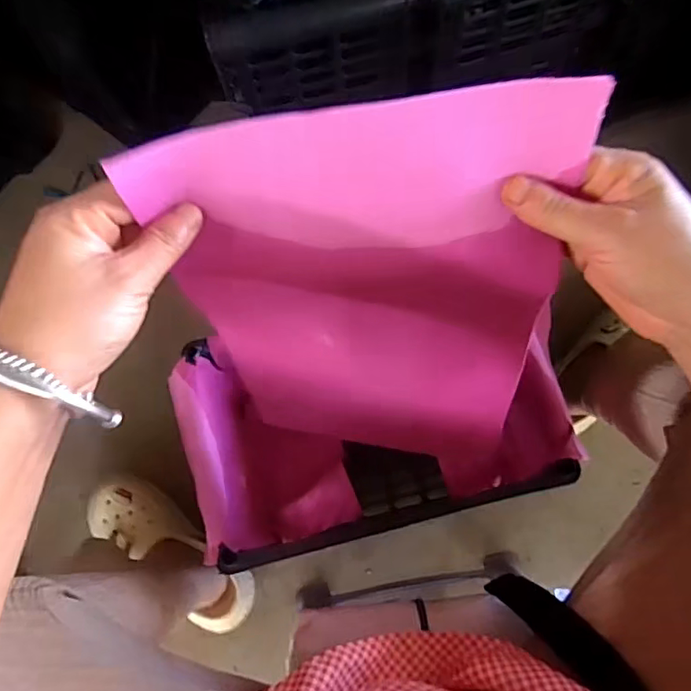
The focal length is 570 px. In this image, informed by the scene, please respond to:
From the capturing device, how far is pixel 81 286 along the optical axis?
0.251 metres

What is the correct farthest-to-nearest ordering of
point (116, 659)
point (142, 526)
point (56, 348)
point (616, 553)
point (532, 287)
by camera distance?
point (142, 526), point (616, 553), point (116, 659), point (532, 287), point (56, 348)

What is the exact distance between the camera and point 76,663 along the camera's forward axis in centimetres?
37.5

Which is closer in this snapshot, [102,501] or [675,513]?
[675,513]

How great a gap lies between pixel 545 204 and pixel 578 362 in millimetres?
536

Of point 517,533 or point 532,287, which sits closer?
point 532,287

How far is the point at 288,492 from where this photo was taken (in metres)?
0.778

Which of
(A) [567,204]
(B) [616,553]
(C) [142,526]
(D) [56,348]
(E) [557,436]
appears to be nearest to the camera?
(D) [56,348]

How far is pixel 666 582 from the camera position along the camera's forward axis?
1.285ft

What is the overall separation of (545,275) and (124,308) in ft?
0.776

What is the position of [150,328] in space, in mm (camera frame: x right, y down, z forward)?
(-289, -24, 845)

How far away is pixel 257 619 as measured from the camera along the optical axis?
2.535 ft

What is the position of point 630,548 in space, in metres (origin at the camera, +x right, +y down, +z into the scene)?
(0.212, 0.151, 0.424)

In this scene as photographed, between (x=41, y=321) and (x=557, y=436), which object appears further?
(x=557, y=436)

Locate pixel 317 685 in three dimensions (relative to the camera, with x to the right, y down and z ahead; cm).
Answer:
(-1.9, 23.4, 39.7)

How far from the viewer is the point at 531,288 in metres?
0.353

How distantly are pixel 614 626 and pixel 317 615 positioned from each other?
262mm

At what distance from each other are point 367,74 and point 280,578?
0.668 metres

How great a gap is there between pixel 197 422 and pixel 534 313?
415 mm

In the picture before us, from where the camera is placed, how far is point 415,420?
0.529 m

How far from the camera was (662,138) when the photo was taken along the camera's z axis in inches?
39.75

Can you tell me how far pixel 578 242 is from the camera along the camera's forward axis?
280mm

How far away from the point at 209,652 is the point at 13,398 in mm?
636
